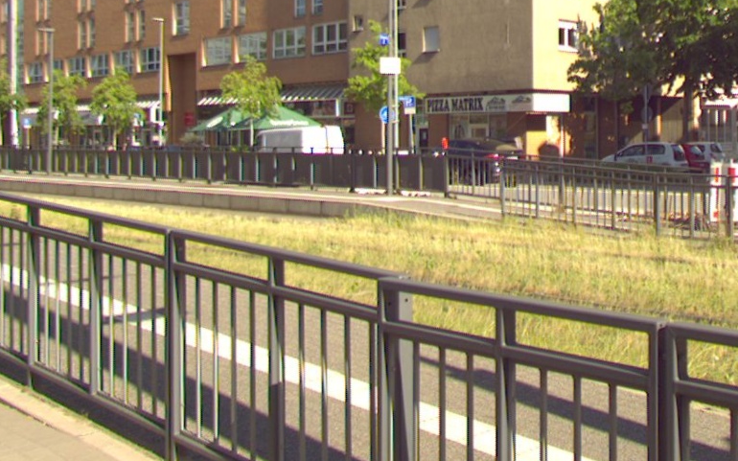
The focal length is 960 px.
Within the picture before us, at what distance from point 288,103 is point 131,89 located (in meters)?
19.3

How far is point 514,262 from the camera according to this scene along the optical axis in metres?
11.3

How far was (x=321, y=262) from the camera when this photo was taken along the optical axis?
12149mm

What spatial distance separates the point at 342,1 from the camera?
172ft

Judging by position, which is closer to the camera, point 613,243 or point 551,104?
point 613,243

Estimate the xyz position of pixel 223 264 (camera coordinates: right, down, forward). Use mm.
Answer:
(-1654, 356, 11590)

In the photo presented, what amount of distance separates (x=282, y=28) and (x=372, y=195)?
38.3 m

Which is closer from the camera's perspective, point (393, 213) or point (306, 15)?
point (393, 213)

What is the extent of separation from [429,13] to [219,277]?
37.9m

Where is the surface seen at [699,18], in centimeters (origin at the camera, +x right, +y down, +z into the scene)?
(1440, -889, 3973)

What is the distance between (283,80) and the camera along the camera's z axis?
5709cm

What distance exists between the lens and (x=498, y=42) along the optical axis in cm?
4312

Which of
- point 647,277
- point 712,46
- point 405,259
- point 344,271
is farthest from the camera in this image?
point 712,46

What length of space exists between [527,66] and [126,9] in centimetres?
3930

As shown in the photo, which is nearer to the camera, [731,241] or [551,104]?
[731,241]

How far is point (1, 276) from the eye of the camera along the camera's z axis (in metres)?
8.53

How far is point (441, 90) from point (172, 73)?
27716mm

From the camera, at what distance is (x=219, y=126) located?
2093 inches

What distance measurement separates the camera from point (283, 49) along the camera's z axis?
188 feet

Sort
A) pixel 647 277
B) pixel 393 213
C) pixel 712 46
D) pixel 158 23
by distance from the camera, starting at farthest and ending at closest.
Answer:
pixel 158 23
pixel 712 46
pixel 393 213
pixel 647 277

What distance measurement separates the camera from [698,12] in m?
39.8

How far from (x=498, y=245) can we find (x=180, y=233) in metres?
5.09

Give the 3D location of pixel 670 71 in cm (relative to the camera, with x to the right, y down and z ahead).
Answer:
(1355, -687, 4140)
